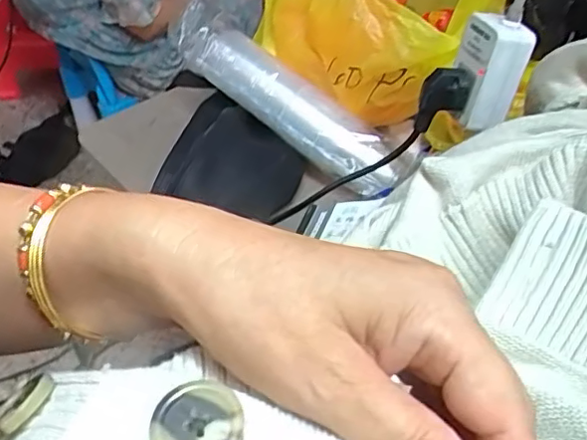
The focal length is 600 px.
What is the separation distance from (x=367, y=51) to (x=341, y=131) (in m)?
0.088

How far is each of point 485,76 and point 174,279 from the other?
0.373 metres

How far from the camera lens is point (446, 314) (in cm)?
16.9

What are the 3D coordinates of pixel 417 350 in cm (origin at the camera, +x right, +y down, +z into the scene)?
(3.5, 3.7, 16.9)

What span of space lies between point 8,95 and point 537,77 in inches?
63.99

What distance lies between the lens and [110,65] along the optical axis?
4.156 ft

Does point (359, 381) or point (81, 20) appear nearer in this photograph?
point (359, 381)

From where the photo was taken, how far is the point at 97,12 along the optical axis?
3.810 ft

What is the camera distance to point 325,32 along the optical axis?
654mm

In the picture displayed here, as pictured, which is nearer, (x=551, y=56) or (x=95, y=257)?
(x=95, y=257)

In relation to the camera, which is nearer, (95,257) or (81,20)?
(95,257)

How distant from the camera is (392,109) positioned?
69.0 cm

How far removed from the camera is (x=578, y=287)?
304mm

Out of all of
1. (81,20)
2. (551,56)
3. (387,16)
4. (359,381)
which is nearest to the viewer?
(359,381)

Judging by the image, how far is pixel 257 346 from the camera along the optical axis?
0.170 metres

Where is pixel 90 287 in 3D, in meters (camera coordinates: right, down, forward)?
(-0.077, 0.025, 0.227)

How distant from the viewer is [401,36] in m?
0.605

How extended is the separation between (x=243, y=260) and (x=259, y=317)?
19mm

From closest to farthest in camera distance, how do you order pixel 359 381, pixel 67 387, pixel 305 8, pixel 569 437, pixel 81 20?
pixel 359 381 < pixel 67 387 < pixel 569 437 < pixel 305 8 < pixel 81 20

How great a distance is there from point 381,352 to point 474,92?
0.370 metres

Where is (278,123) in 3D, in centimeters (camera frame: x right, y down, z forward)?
(-1.7, -10.8, 67.9)

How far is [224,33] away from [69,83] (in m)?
0.916

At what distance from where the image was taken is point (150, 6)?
116.8cm
